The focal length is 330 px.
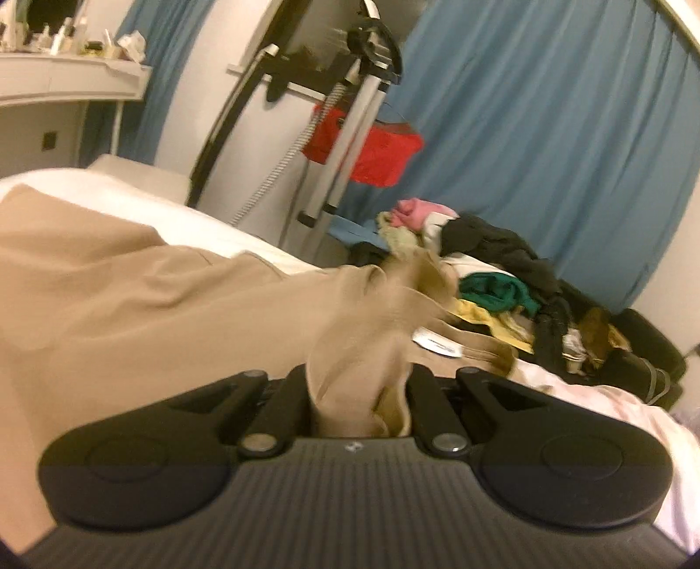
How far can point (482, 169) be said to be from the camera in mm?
1191

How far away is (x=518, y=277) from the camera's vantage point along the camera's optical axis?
91.0 cm

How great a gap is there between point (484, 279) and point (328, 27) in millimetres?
1303

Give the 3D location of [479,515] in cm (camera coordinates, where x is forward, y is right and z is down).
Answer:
(4.2, 2.1, 4.2)

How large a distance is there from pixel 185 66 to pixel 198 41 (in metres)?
0.137

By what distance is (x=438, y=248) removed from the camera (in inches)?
37.80

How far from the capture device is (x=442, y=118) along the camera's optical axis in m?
1.134

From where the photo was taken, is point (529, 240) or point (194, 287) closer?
point (194, 287)

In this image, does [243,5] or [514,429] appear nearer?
[514,429]

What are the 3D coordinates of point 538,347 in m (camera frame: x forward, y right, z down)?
(0.872, 0.563, 0.228)

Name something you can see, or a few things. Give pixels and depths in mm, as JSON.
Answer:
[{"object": "tan garment", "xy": [131, 306], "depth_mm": 165}]

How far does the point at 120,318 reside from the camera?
156mm

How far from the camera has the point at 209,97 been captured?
1.219 metres

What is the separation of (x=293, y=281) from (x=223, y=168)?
1298 millimetres

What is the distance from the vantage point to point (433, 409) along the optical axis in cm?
6.8

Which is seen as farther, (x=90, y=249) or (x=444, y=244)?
(x=444, y=244)

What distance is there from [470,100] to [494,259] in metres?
0.656

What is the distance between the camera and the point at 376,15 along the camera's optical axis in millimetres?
637
